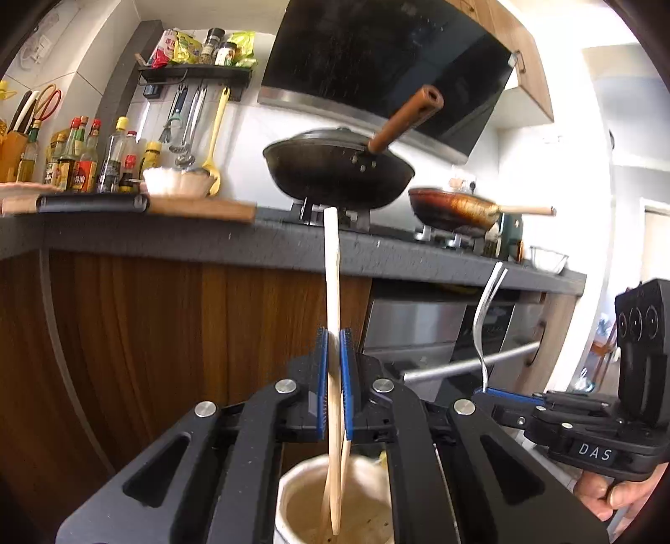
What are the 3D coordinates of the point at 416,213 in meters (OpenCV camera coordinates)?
(0.274, -0.199, 0.790)

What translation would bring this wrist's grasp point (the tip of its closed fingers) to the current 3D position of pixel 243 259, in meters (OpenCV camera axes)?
(-0.090, -0.050, 0.125)

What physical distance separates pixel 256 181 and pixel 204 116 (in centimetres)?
30.6

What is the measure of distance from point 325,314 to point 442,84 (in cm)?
94.7

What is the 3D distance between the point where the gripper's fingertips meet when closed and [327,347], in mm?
25

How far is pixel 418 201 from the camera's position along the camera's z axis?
750 mm

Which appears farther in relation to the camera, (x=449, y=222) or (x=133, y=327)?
(x=449, y=222)

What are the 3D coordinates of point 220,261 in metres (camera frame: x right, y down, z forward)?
(-0.114, -0.014, 0.248)

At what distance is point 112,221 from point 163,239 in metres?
0.07

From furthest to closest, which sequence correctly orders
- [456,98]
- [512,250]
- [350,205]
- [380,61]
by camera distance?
1. [512,250]
2. [456,98]
3. [380,61]
4. [350,205]

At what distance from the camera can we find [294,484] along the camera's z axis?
118 mm

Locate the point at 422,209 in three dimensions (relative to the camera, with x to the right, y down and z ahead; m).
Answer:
(0.281, -0.201, 0.745)

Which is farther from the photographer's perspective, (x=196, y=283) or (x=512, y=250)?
(x=512, y=250)

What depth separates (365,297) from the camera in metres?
0.35

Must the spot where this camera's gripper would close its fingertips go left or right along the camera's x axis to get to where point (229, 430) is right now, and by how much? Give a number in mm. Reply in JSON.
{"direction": "left", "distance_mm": 31}

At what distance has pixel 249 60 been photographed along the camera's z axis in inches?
22.15

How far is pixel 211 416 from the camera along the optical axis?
0.206 ft

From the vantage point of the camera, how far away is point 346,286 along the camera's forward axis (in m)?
0.33

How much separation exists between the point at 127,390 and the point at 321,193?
1.634 feet

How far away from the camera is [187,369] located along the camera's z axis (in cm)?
28.4

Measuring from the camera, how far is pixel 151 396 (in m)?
0.27

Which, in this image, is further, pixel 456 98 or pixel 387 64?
pixel 456 98

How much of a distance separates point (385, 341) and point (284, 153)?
15.57 inches

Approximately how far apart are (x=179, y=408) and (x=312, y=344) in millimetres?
223

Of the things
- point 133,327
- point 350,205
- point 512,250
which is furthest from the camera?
point 512,250

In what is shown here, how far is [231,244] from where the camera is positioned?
24.8 cm

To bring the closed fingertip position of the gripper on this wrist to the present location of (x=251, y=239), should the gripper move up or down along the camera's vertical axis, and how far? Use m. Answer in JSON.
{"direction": "up", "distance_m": 0.070}
